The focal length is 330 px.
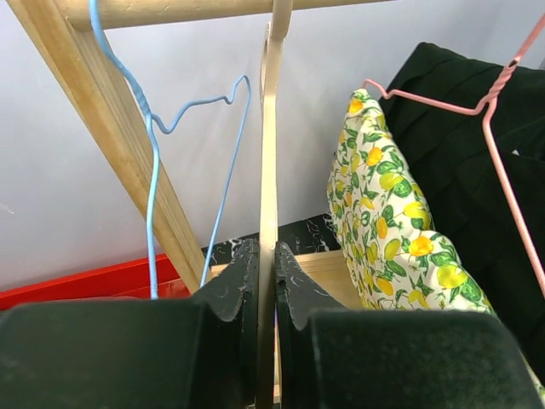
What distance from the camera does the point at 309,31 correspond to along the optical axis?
443mm

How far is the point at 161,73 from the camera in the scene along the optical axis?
1.390ft

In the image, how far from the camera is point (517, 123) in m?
0.253

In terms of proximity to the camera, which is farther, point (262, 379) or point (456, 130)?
point (456, 130)

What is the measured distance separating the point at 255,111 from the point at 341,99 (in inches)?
5.68

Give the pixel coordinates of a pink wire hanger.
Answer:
(490, 135)

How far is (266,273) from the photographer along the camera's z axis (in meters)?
0.124

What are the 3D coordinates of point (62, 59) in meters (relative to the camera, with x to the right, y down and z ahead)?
(-0.104, -0.073, 0.162)

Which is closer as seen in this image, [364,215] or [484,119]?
[484,119]

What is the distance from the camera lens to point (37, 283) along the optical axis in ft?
1.998

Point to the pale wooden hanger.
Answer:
(269, 162)

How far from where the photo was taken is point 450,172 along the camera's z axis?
33.8 cm

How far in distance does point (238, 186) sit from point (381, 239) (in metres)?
0.334

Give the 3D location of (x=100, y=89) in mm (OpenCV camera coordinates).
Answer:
(-95, -65, 181)

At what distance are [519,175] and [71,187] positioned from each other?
0.556 m

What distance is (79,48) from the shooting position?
165mm

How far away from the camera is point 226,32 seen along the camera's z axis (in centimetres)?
41.2

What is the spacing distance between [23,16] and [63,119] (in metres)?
0.331

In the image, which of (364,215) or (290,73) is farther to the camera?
(290,73)
